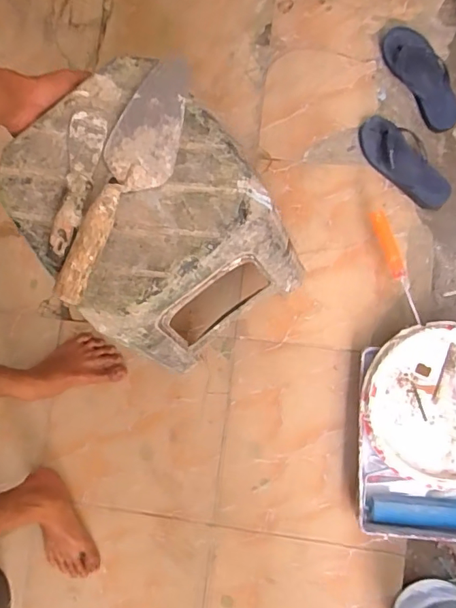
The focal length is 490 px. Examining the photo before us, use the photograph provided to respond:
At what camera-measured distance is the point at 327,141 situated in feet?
3.584

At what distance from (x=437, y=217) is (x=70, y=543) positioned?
1.041 metres

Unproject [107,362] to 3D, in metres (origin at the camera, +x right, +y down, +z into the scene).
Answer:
(-0.268, 0.132, 1.074)

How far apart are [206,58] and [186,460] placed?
0.921 meters

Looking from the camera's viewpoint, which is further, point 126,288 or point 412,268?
point 412,268

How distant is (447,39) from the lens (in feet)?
3.573

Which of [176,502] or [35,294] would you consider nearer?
[176,502]

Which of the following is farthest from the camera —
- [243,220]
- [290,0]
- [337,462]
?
[290,0]

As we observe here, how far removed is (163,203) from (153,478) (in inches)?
26.82

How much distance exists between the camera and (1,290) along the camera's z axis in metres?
1.144

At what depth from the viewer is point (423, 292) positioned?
102.7cm

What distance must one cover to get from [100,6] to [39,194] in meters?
0.850

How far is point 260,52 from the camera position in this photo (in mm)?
1156

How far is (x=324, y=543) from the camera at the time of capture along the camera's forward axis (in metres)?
0.979

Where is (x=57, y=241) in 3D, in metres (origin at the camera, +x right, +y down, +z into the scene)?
(-0.195, -0.071, 0.565)

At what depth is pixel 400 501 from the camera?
937 mm

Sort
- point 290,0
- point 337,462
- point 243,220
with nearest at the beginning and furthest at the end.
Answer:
point 243,220 → point 337,462 → point 290,0

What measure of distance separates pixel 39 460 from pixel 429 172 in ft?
3.466

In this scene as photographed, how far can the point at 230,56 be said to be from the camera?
1.162 metres

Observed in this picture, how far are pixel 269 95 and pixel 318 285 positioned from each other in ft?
1.478

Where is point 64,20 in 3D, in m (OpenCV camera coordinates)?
(-0.397, -0.688, 1.239)

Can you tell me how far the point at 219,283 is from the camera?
108.6 cm

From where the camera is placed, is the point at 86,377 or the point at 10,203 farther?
the point at 86,377
